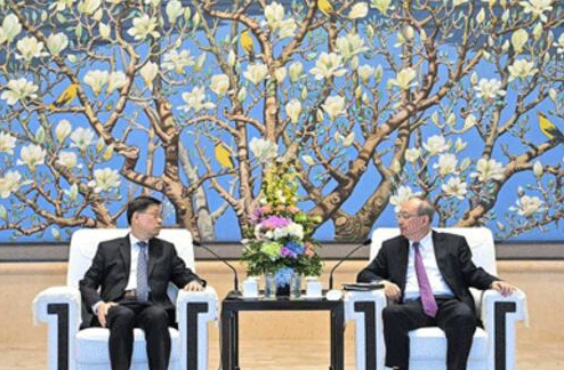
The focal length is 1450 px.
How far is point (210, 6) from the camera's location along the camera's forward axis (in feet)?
30.9

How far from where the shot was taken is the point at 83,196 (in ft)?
30.9

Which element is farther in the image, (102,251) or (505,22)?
(505,22)

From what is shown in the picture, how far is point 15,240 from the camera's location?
9.43 m

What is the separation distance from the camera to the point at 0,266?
30.7 ft

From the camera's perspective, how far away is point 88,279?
7460mm

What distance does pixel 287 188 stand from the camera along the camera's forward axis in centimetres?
771

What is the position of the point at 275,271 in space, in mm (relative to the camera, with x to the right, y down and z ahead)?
(-32, 445, 7480)

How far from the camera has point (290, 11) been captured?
30.9 feet

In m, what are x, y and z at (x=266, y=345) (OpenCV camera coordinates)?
(-0.10, 1.03, 9.32)

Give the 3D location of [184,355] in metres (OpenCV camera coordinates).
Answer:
(-0.49, 0.85, 7.21)

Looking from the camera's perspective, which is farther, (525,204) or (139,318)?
(525,204)

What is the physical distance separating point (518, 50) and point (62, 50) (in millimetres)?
2968

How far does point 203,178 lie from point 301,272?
2114mm

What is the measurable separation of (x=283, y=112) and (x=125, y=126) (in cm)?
104

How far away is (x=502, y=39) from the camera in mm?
9397

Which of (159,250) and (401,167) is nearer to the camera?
(159,250)

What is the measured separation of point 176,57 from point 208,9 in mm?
381

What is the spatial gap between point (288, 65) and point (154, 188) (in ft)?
3.90

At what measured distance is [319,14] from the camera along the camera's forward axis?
9400mm

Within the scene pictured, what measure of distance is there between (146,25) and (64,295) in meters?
2.68
